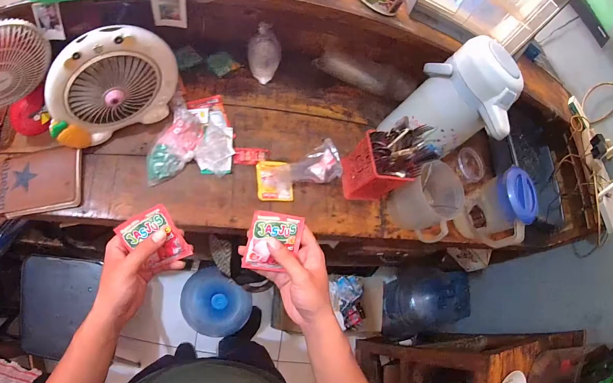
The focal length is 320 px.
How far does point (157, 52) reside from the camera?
1.615 feet

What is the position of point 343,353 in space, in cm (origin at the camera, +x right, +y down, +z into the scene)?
(5.5, 20.6, 37.3)

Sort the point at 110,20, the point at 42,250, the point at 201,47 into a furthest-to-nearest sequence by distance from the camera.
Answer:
the point at 42,250 > the point at 201,47 > the point at 110,20

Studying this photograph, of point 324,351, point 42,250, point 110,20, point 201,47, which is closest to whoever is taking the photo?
point 324,351

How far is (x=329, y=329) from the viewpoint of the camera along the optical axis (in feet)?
1.233

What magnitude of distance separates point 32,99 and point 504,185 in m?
1.088

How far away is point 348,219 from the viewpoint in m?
0.710

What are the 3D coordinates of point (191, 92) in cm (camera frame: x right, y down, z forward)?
(-26.0, -24.0, 68.6)

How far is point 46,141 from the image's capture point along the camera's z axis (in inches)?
20.95

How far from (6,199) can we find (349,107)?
0.866 m

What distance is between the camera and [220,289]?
114.8 cm

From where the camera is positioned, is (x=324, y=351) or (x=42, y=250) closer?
(x=324, y=351)

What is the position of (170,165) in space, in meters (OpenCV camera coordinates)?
(-0.273, -0.057, 0.601)

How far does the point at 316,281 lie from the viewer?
38.4 centimetres

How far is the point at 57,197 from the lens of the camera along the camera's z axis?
48.9 cm

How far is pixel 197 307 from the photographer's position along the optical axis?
1090 millimetres

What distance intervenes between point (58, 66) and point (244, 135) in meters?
0.415

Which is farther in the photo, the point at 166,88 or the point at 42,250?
the point at 42,250

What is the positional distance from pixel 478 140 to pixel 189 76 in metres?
0.904

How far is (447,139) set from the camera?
608 millimetres

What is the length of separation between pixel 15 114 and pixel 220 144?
0.529 m

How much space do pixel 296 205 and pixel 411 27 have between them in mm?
448

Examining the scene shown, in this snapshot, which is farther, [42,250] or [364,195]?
[42,250]
